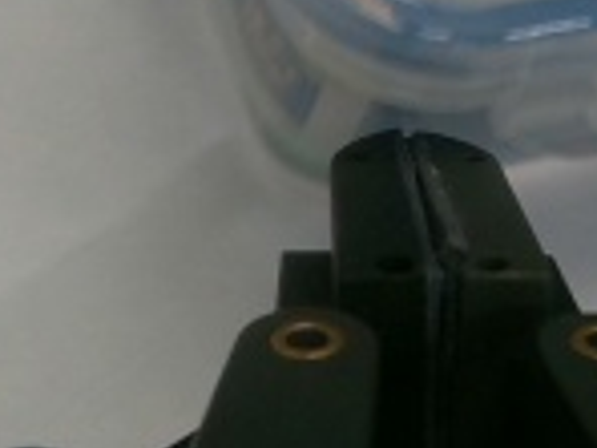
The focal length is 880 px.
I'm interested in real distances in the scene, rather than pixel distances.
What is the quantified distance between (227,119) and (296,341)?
0.060 m

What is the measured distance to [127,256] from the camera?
0.394ft

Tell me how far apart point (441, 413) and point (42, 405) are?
52 mm

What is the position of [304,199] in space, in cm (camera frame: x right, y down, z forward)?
(0.1, -0.3, 12.7)

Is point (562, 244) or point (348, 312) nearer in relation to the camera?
point (348, 312)

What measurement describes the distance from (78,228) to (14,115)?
0.019 meters

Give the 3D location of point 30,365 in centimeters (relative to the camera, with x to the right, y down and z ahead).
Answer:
(-3.3, 1.8, 11.2)

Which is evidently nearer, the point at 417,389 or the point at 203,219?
the point at 417,389

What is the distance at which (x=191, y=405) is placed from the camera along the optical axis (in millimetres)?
114

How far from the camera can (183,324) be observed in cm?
11.8

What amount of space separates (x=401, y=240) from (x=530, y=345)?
0.017 meters

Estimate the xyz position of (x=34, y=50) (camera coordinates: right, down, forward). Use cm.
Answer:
(-3.8, -2.5, 12.9)

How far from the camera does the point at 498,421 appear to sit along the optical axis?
8.2 centimetres

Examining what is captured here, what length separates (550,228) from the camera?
0.137 m

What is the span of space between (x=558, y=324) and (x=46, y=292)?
2.67 inches

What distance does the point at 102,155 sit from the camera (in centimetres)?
12.5

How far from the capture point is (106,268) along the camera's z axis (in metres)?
0.119

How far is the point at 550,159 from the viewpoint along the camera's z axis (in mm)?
141

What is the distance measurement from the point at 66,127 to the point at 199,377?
40 millimetres

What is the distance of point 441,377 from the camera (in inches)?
3.33
